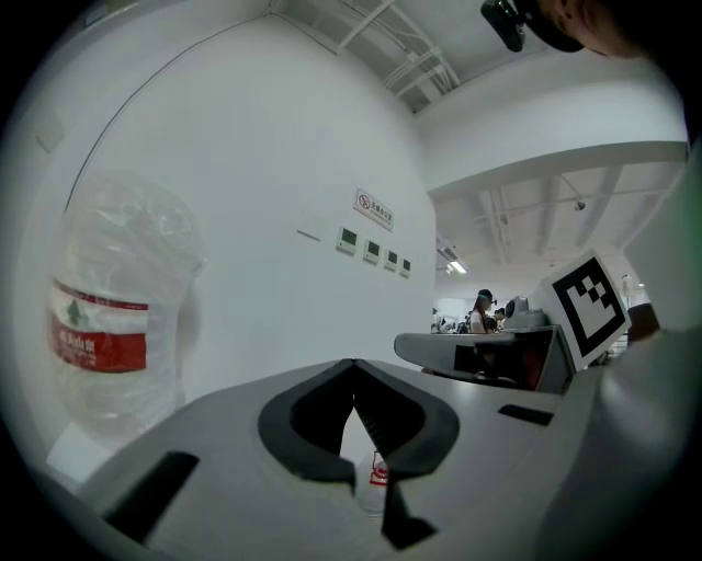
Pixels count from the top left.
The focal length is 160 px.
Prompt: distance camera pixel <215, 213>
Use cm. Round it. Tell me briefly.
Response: From the lens, pixel <215, 213> is about 35 centimeters away.

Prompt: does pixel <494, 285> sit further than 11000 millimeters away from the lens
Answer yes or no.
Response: No.

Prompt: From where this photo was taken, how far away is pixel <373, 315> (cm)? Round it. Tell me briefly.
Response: The range from the camera to pixel <373, 315> is 70 centimeters.

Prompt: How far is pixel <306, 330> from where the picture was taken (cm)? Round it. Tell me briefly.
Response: Pixel <306, 330> sits 51 centimeters from the camera.

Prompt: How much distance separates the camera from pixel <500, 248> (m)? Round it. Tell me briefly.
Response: In camera coordinates, pixel <500, 248> has a depth of 3.57 meters.

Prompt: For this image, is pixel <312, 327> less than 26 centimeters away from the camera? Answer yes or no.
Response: No.

